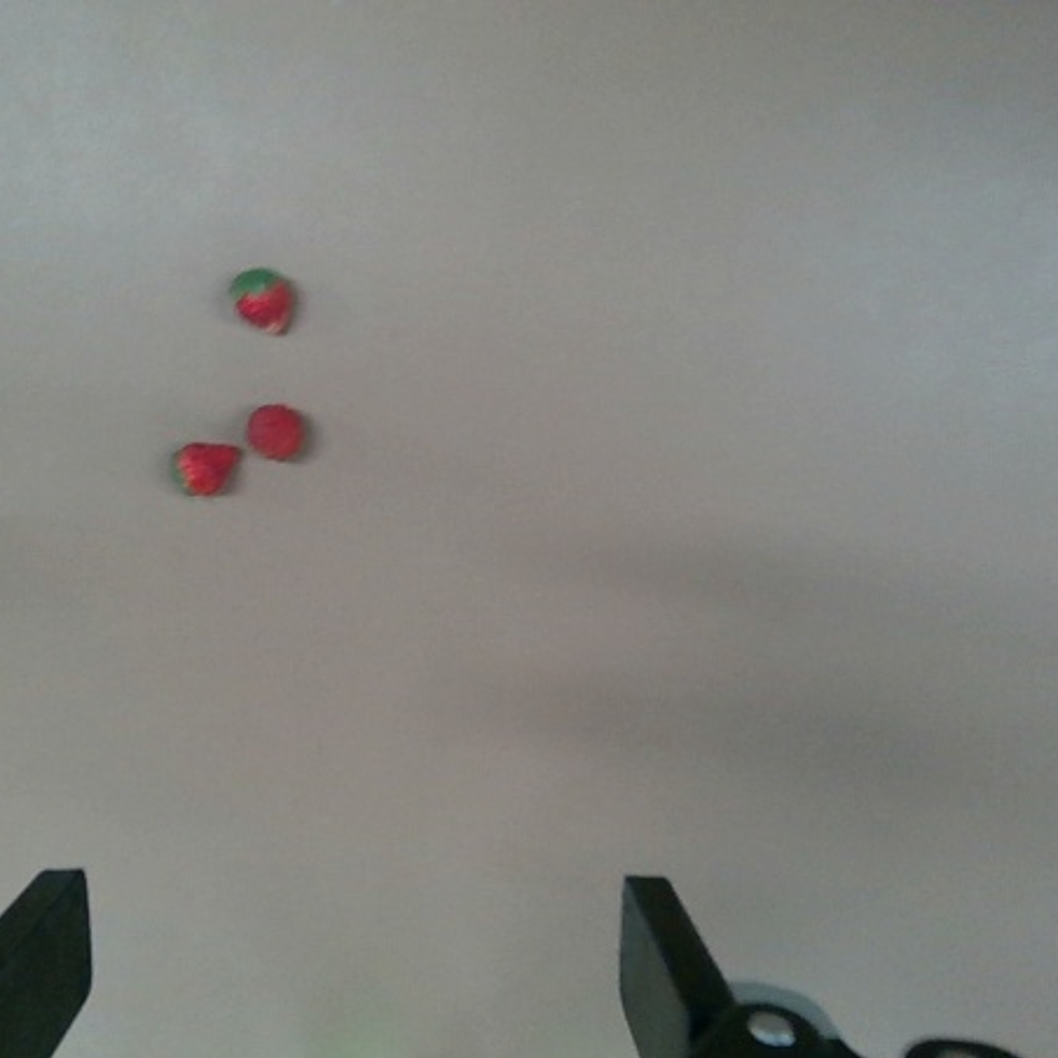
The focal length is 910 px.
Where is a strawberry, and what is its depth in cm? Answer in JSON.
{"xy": [260, 291], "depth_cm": 48.6}
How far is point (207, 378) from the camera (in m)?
0.528
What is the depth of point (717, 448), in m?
0.531
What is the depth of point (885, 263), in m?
0.499
